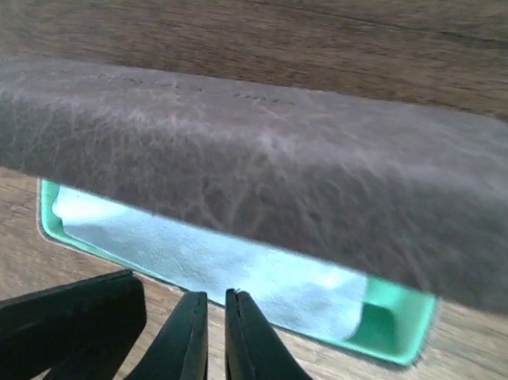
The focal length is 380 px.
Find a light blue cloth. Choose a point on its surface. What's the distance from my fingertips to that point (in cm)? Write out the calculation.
Where the fingertips would meet: at (215, 312), depth ≈ 9.5 cm
Light blue cloth: at (308, 296), depth ≈ 12.8 cm
Forward = object depth − fingertip depth = 12.8 − 9.5 = 3.3 cm
Right of the fingertips ≈ 3.2 cm
Down from the fingertips ≈ 0.7 cm
Straight-line distance = √(forward² + right² + down²) = √(3.3² + 3.2² + 0.7²) = 4.6 cm
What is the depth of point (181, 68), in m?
0.15
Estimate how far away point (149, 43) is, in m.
0.15
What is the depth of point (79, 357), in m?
0.08
